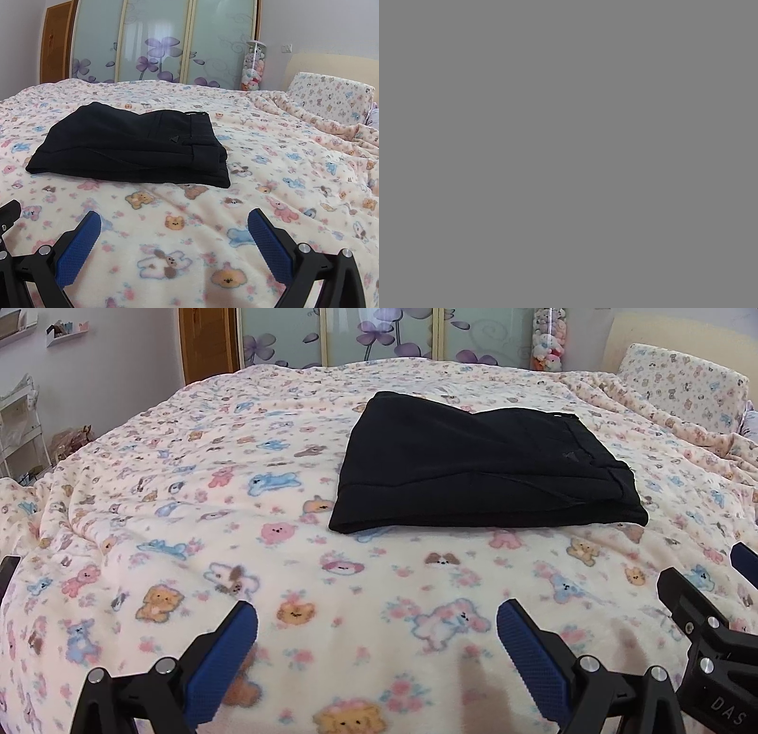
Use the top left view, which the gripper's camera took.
(1) Which is more close to camera, the cream fleece blanket at pixel <276, 174> or the spot at pixel <201, 35>? Answer in a sentence.
Solution: The nearer one is the cream fleece blanket at pixel <276, 174>.
(2) closer to camera: the spot at pixel <278, 38> or the spot at pixel <226, 122>? Answer in a sentence.
Solution: It looks like the spot at pixel <226, 122> is nearer.
(3) Seen from the camera, which is farther off, the spot at pixel <282, 40> or the spot at pixel <178, 221>? Answer in a sentence.
Solution: The spot at pixel <282, 40> lies farther out.
(4) Please report the distance between the lens and the spot at pixel <103, 186>. Tell me briefly.
Solution: Roughly 21.4 centimetres from the viewpoint.
